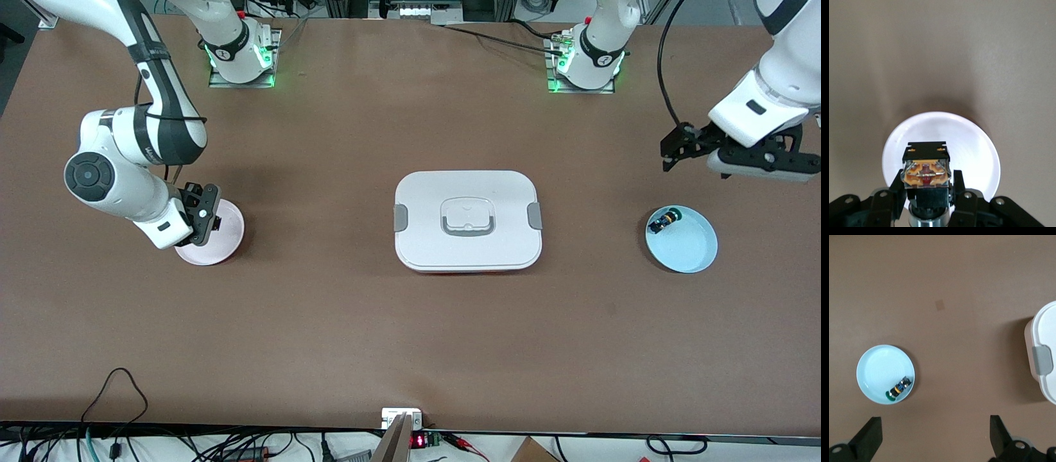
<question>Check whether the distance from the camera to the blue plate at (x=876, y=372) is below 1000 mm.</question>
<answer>yes</answer>
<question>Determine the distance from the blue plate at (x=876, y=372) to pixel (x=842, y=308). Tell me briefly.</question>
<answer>Close to 230 mm.</answer>
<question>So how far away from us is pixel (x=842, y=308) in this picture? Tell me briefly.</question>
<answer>Close to 591 mm.</answer>
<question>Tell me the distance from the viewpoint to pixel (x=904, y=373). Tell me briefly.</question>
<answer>Its depth is about 577 mm.</answer>
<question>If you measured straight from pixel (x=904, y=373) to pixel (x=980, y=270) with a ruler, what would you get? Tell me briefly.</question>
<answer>About 385 mm apart.</answer>
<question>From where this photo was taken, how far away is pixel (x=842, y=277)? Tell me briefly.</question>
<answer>Estimated at 585 mm.</answer>
